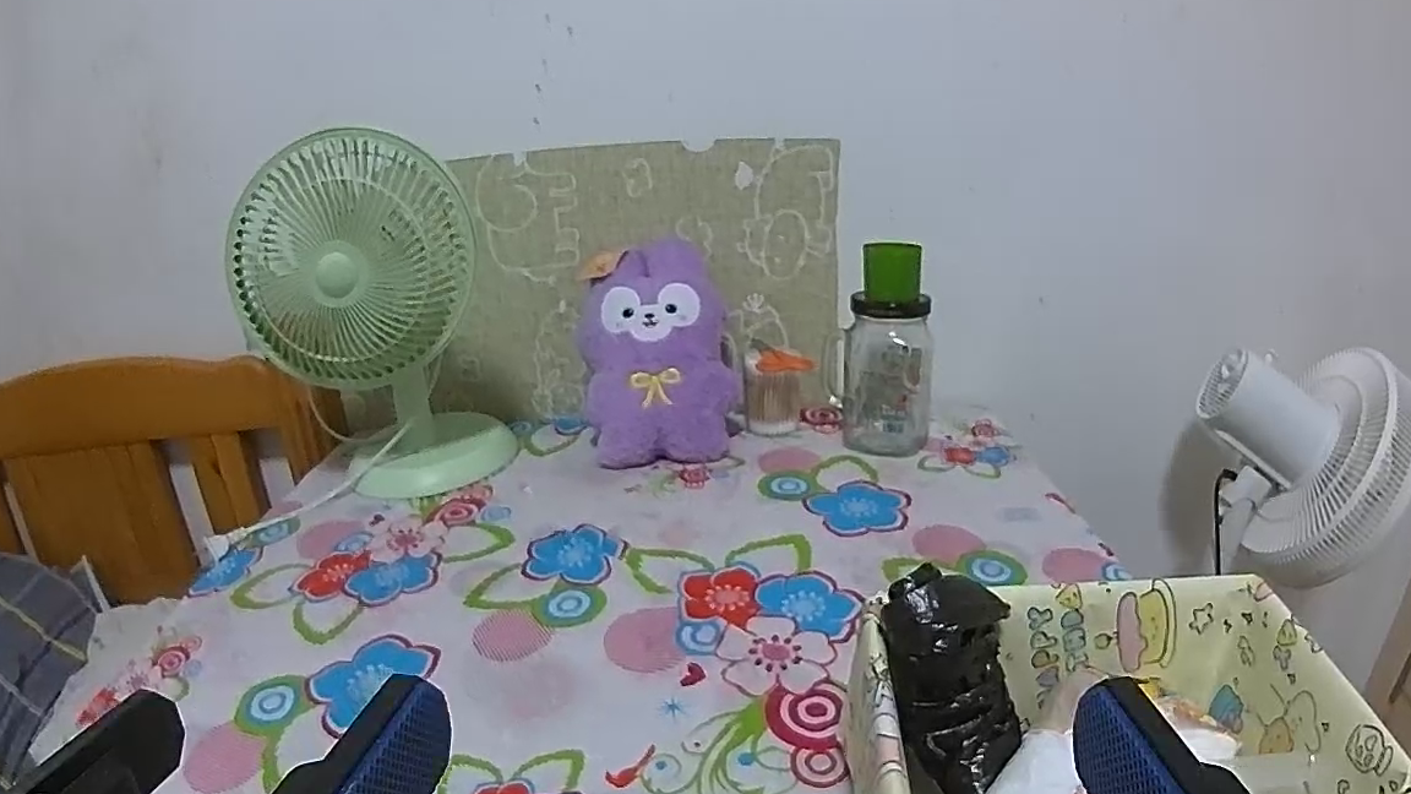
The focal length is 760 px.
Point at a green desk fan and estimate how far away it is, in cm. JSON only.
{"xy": [353, 228], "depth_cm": 49.0}
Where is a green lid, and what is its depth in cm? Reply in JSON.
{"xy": [891, 267], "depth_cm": 62.1}
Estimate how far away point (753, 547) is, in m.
0.535
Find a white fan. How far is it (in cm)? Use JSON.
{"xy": [1333, 444], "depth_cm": 63.5}
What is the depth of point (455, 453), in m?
0.651
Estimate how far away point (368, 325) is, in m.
0.525
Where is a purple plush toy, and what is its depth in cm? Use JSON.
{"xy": [653, 322], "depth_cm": 66.3}
